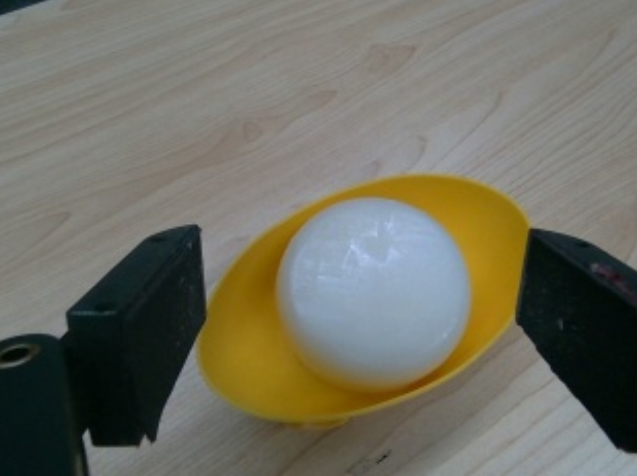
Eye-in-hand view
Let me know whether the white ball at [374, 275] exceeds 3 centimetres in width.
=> yes
